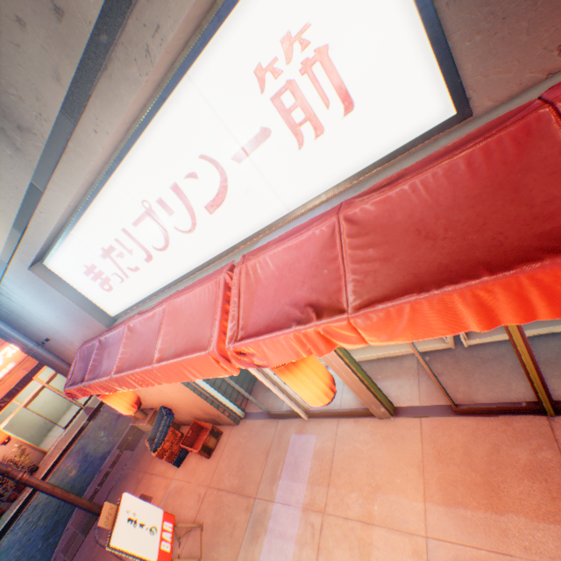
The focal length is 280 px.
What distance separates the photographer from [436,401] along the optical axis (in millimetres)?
4438

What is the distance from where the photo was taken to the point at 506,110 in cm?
175

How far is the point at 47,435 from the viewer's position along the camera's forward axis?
1645cm

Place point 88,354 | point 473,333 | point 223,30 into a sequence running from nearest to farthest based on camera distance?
point 223,30 < point 473,333 < point 88,354

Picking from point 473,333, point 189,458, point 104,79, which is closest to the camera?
point 104,79

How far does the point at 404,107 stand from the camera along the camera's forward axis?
196 centimetres

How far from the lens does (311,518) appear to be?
14.3ft

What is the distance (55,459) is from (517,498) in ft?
56.4

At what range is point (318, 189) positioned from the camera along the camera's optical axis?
254 cm

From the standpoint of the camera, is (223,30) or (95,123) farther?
(95,123)

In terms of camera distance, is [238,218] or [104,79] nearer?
[104,79]

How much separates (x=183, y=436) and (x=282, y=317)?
6685 mm

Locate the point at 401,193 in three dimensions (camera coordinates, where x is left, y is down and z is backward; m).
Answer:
(-0.82, -0.59, -1.89)

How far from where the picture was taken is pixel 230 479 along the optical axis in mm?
5836

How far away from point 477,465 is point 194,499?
220 inches

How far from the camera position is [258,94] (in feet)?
7.14

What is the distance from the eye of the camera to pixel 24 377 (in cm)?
1371

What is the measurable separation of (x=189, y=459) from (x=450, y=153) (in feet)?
27.1

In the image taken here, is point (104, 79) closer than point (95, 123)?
Yes

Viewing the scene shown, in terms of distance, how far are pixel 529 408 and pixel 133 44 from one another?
18.5 feet

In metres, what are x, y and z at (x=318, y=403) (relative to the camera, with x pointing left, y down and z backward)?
(-0.43, 1.40, -3.20)

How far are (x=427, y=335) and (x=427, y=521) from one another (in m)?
3.36

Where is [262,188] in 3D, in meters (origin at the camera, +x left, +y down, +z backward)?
(0.17, -0.88, -2.71)
